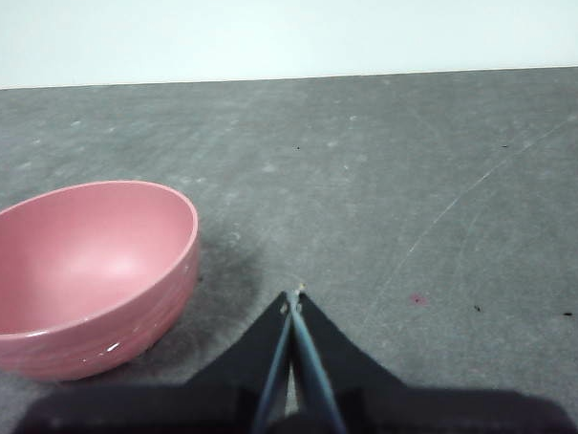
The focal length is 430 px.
Which is farther out, point (x=79, y=76) or point (x=69, y=305)? Return JSON. Answer: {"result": "point (x=79, y=76)"}
Can you see whether point (x=374, y=65) or point (x=430, y=220) is farther from the camera? Return JSON. Answer: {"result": "point (x=374, y=65)"}
What's farther from the viewpoint: point (x=277, y=49) or point (x=442, y=197)? Return JSON. Answer: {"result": "point (x=277, y=49)"}
How far is point (x=130, y=410) from where the picture was taken? [meters] Return JSON. Answer: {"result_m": 0.054}
How distant is point (x=374, y=65) from point (x=277, y=49)? [meters] Return JSON. Answer: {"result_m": 0.168}
How distant is point (x=79, y=76) from point (x=430, y=220)? [meters] Return JSON. Answer: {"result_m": 0.761}
Distance of point (x=69, y=305) relative to point (x=130, y=410)? [meters] Return JSON. Answer: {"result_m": 0.284}
